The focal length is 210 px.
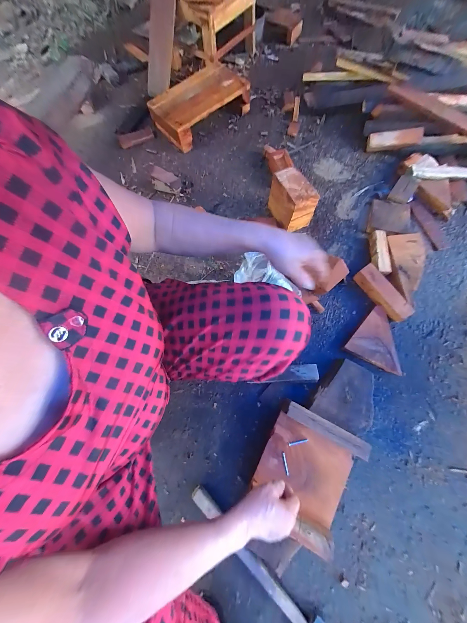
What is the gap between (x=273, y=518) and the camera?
12.86 inches

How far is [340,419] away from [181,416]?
1.419 feet

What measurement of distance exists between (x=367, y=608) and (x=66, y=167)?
967 mm

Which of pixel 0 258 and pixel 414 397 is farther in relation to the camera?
pixel 414 397

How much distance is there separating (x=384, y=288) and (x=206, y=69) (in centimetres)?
120.5

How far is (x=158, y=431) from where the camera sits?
60.7 cm

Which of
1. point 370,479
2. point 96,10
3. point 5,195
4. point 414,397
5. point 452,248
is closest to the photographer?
point 5,195

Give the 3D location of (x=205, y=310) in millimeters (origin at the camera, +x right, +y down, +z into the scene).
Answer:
(-37, -1, 288)

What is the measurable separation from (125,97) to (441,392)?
1828mm

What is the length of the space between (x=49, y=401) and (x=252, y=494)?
0.33m

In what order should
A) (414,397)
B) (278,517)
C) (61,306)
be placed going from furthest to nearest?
(414,397) > (278,517) > (61,306)

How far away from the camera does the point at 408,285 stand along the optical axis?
66.9cm

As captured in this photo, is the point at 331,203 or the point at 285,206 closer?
the point at 285,206

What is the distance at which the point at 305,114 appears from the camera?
0.97 m

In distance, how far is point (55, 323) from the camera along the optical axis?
0.558 ft

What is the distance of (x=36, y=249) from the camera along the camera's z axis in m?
0.16

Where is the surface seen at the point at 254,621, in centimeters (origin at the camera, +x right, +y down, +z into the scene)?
(4.8, 71.4, 49.3)

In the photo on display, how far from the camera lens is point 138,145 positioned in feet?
3.11

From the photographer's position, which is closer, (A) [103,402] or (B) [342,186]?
(A) [103,402]

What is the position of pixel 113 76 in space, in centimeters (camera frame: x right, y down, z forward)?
(-62.5, -122.5, 111.9)

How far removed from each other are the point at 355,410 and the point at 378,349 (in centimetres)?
19.1

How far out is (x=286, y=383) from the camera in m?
0.61

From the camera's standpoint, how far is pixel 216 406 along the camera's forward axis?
0.62 metres
